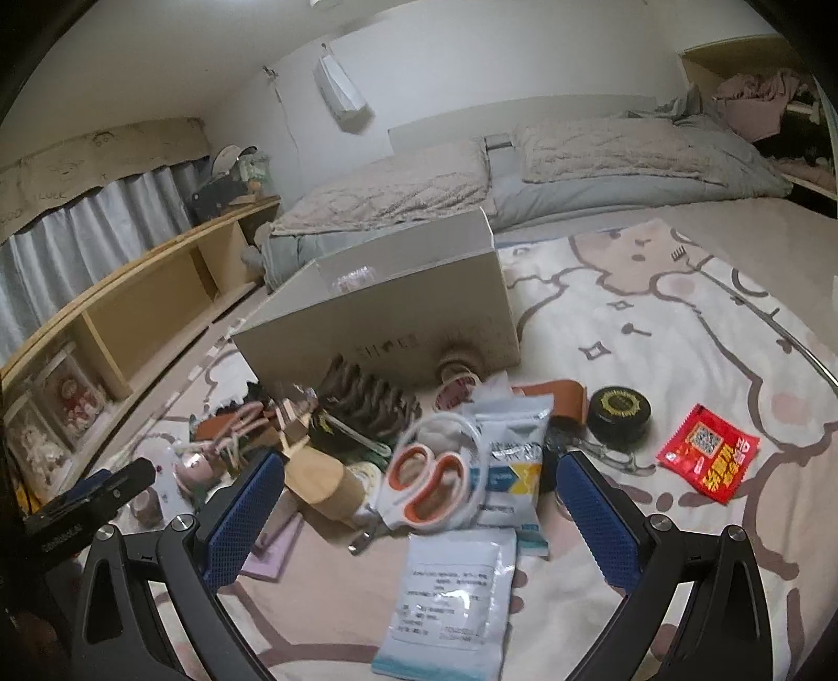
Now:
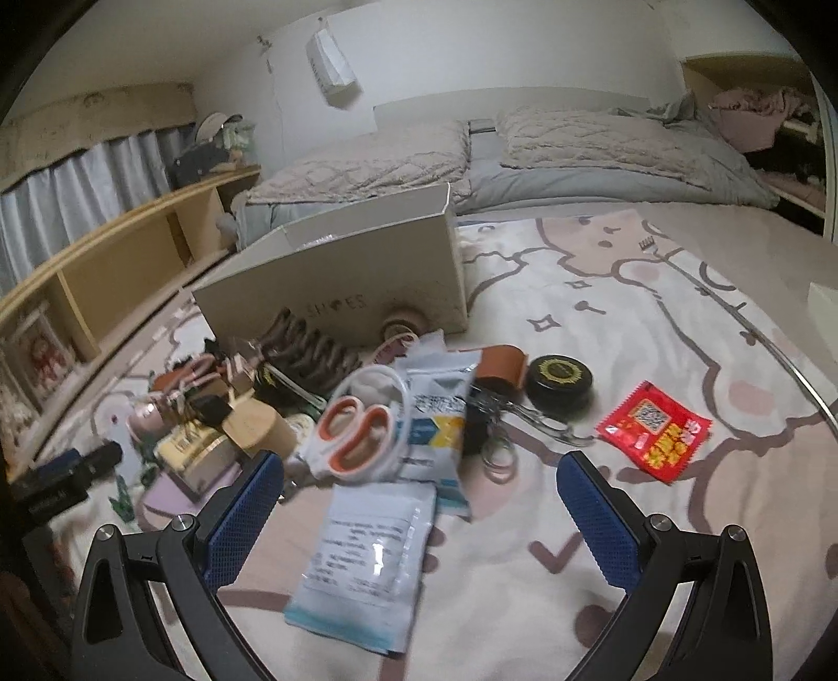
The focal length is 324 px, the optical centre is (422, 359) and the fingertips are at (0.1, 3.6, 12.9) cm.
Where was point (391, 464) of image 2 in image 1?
[470, 512]
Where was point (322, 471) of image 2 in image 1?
[397, 522]
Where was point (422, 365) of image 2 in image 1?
[491, 411]
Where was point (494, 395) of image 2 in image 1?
[559, 432]
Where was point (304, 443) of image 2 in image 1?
[372, 494]
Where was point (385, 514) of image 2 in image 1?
[469, 562]
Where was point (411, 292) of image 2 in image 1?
[465, 329]
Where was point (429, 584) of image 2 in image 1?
[516, 624]
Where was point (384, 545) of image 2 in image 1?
[471, 592]
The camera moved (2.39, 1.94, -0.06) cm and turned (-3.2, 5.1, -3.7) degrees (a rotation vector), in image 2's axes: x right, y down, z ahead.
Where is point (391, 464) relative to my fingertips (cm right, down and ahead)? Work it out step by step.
Same point in image 1: (470, 512)
Lens distortion: too large to triangulate
Estimated depth ~ 17.5 cm
Right of the camera ~ -1.7 cm
Down from the camera ~ 5.9 cm
From the fingertips = (right, down, depth) - fingertips = (-1.7, 5.9, 17.5) - (0.1, 3.6, 12.9) = (-1.8, 2.3, 4.6) cm
Would the fingertips close on that exact spot? no
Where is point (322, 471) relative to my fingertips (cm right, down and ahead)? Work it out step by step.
Same point in image 1: (397, 522)
Lens distortion: too large to triangulate
Estimated depth ~ 18.6 cm
Right of the camera ~ -6.2 cm
Down from the camera ~ 6.9 cm
From the fingertips = (right, down, depth) - fingertips = (-6.2, 6.9, 18.6) - (0.1, 3.6, 12.9) = (-6.3, 3.3, 5.7) cm
Would the fingertips close on that exact spot? no
